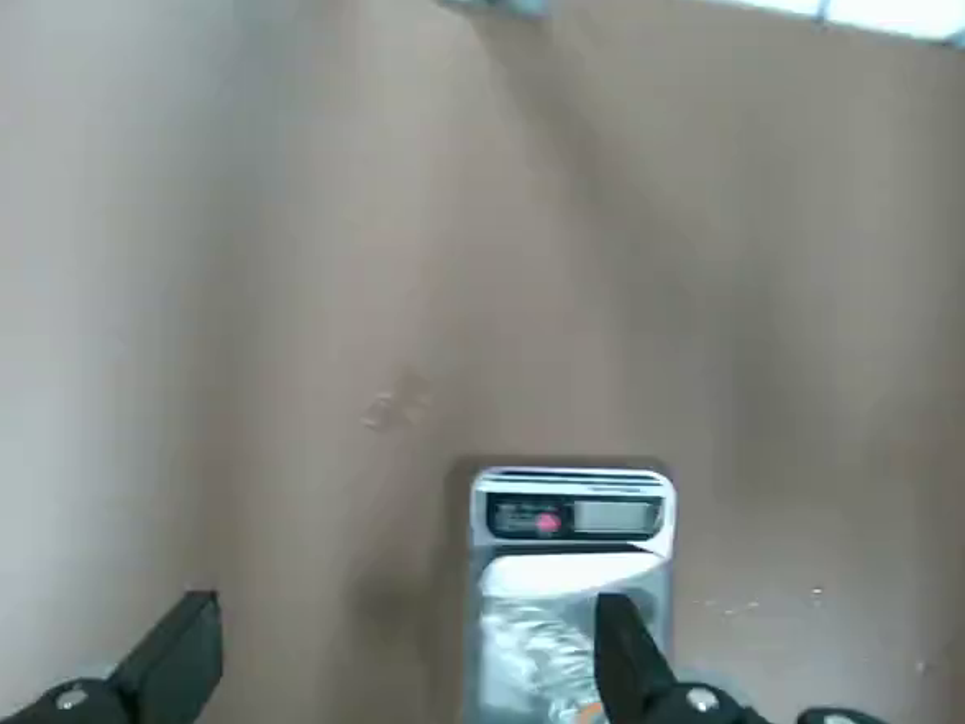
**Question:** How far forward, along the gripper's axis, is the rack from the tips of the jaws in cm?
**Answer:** not visible

